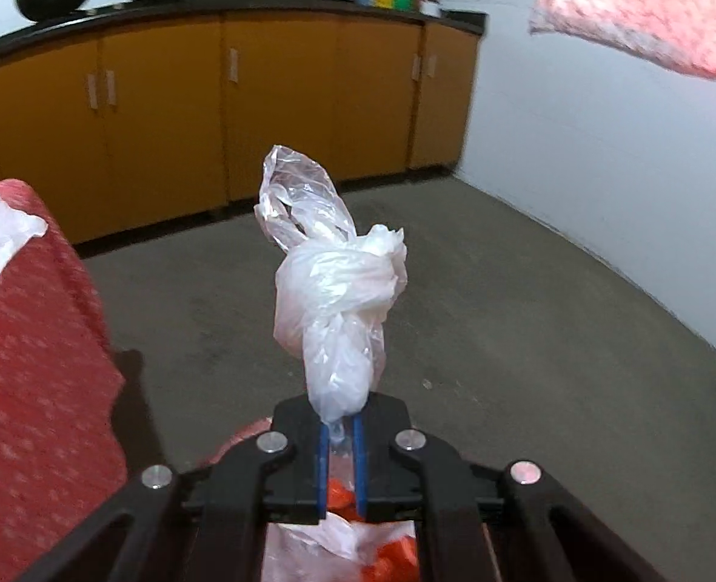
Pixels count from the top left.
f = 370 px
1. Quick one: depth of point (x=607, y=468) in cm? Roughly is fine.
59cm
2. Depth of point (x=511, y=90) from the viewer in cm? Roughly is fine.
135cm
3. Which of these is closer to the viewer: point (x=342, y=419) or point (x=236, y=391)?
Point (x=342, y=419)
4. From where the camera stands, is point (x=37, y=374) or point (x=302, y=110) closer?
Point (x=37, y=374)
